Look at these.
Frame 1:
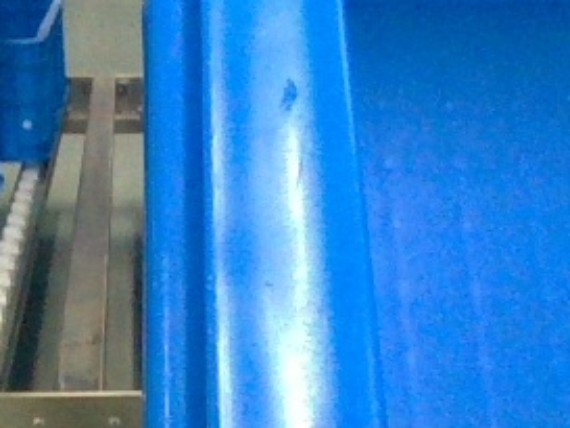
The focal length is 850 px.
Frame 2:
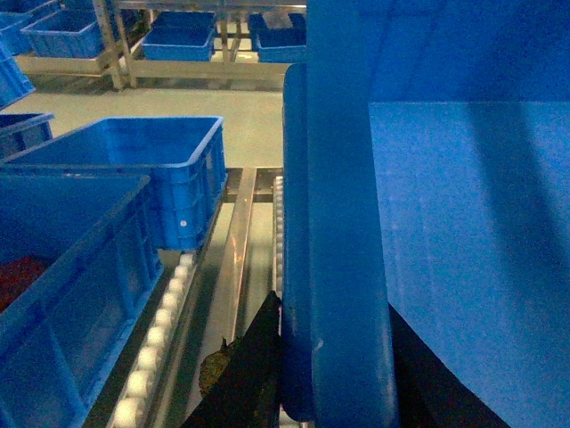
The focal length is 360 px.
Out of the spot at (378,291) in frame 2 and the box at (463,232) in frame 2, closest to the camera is the spot at (378,291) in frame 2.
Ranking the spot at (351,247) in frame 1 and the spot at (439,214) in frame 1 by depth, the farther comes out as the spot at (439,214) in frame 1.
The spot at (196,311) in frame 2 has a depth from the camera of 0.609 meters.
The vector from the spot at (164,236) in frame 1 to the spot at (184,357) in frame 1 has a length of 0.014 meters.
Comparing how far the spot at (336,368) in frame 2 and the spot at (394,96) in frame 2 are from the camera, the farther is the spot at (394,96) in frame 2.
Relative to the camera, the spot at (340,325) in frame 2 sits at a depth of 0.068 meters.
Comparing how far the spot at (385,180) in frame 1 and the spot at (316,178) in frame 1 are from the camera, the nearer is the spot at (316,178) in frame 1.
